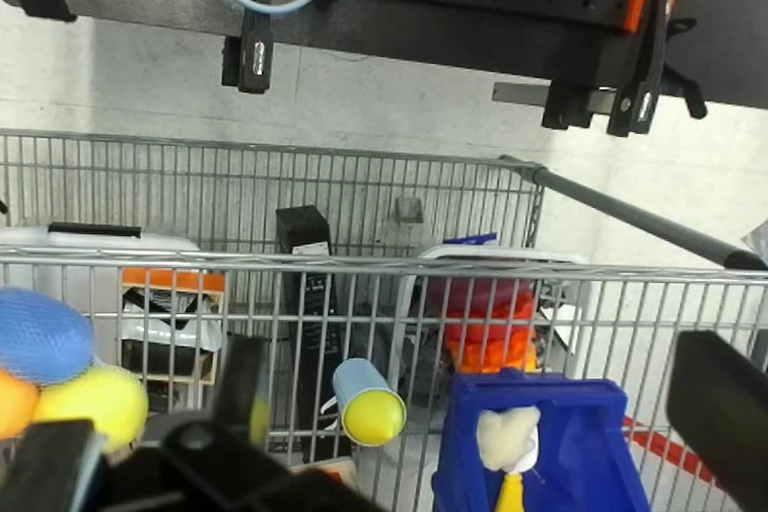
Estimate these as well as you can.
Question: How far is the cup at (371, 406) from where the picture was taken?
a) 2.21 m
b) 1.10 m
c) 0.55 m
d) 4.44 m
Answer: c

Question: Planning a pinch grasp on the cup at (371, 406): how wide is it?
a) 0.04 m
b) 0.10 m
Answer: a

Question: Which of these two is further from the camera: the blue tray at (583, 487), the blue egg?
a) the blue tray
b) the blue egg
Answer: a

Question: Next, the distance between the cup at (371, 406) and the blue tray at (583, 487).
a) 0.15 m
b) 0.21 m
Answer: b

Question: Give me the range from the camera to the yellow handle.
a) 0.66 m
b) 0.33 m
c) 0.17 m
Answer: a

